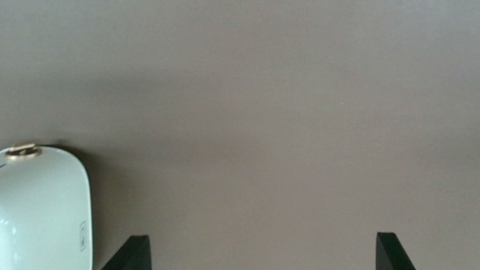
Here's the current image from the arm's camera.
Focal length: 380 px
Distance from the claw tips to the white appliance at 30,230 is estimated at 0.377 meters.
